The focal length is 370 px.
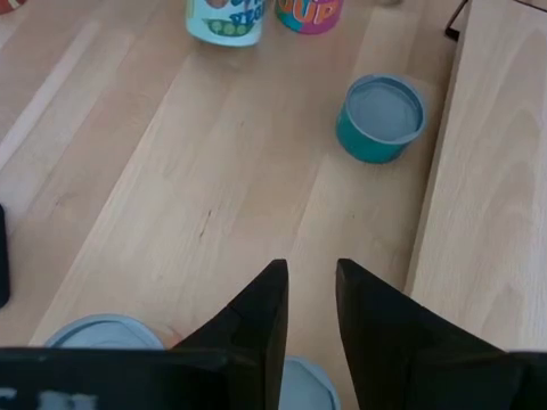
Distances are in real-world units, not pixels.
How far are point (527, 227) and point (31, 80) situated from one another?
39.0 centimetres

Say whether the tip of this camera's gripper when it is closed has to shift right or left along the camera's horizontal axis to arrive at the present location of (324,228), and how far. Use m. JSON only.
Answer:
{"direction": "right", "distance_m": 0.028}

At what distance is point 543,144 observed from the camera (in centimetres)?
27.2

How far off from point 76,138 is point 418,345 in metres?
0.30

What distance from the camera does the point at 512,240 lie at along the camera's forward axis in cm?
24.1

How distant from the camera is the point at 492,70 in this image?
29.2 cm

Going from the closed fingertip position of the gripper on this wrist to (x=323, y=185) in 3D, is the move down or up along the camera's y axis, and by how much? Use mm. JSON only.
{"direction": "up", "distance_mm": 36}

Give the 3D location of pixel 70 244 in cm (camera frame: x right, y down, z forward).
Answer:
(-14.3, 2.8, 25.8)

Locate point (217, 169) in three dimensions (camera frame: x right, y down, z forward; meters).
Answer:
(-0.044, -0.028, 0.289)

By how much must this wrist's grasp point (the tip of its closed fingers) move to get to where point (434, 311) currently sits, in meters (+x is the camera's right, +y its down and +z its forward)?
(0.086, 0.044, 0.111)

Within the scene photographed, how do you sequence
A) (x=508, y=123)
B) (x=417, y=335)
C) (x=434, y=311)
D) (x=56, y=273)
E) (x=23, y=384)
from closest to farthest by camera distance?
(x=23, y=384), (x=417, y=335), (x=434, y=311), (x=56, y=273), (x=508, y=123)

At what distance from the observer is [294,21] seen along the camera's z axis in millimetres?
335

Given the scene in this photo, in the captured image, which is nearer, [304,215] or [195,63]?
[304,215]

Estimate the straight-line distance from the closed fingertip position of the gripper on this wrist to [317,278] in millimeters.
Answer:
163

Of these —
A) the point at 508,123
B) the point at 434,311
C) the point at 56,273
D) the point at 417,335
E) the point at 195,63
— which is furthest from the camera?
the point at 195,63

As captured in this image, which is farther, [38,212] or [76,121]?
[76,121]

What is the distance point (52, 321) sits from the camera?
24.0cm

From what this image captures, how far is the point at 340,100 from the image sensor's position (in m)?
0.32

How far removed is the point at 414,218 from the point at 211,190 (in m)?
0.16

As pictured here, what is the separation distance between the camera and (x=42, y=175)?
0.895ft

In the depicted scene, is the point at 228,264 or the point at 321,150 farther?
the point at 321,150

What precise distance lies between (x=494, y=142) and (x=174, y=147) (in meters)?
0.24

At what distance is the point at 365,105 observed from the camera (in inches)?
11.40

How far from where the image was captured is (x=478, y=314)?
22.2cm

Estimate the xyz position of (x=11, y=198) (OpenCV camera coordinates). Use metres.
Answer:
(-0.189, -0.004, 0.265)

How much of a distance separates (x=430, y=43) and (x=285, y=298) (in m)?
0.36

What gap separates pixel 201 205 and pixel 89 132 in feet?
0.35
